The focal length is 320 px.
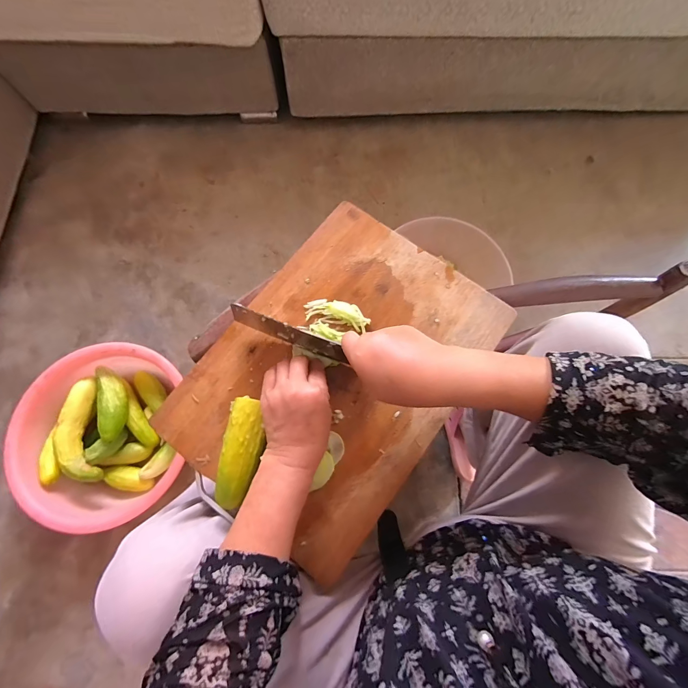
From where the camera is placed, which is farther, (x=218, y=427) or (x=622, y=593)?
(x=218, y=427)

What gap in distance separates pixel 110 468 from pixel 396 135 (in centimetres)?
116.9

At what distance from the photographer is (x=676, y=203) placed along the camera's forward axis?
88.8cm

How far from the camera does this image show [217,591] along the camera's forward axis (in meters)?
0.257

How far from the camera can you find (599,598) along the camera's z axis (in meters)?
0.194

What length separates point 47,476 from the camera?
650 millimetres

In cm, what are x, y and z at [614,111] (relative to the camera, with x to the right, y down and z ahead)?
(80.7, -69.5, 94.8)

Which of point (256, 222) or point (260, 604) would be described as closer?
point (260, 604)

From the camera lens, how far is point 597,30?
2.435 feet

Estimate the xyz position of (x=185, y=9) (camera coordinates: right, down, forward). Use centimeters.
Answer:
(-35.4, -74.7, 70.9)

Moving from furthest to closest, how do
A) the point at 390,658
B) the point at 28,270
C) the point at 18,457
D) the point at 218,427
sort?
the point at 28,270, the point at 18,457, the point at 218,427, the point at 390,658

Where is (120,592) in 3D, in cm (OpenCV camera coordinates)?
(-19.7, 21.9, 27.9)

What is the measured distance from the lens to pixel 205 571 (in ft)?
0.891

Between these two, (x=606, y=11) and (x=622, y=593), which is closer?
(x=622, y=593)

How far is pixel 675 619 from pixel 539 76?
45.28 inches

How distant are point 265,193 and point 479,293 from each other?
2.494ft

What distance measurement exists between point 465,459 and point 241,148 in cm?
105.5

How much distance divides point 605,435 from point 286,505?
0.895ft

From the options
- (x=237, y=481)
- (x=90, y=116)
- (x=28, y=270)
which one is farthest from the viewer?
(x=90, y=116)

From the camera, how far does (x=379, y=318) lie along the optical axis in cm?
41.9

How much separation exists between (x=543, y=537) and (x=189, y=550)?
365 millimetres

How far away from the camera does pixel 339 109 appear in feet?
2.955

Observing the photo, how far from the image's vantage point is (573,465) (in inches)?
13.22
